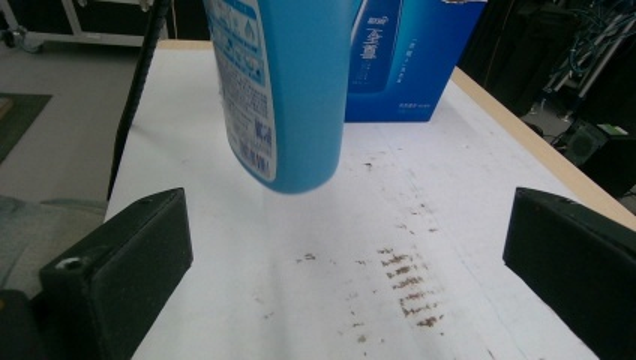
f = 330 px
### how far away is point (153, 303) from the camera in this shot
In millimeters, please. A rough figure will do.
73 mm

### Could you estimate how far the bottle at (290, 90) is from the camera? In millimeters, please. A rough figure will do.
136 mm

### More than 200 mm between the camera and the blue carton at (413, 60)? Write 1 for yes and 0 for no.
1

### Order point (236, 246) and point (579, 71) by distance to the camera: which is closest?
point (236, 246)

